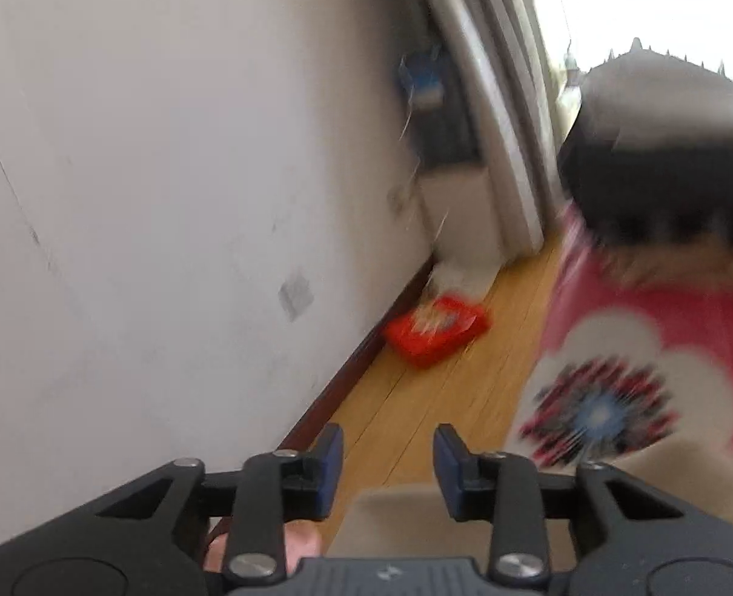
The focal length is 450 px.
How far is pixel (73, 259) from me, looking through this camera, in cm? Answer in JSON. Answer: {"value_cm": 71.1}
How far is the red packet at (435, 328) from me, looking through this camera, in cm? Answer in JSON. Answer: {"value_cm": 131.8}
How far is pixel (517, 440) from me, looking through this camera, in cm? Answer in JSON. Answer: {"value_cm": 34.2}
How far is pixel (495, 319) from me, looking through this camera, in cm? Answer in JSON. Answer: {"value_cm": 136.6}
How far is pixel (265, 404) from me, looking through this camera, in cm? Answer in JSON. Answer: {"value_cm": 108.4}
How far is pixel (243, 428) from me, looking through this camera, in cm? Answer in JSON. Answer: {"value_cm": 103.4}
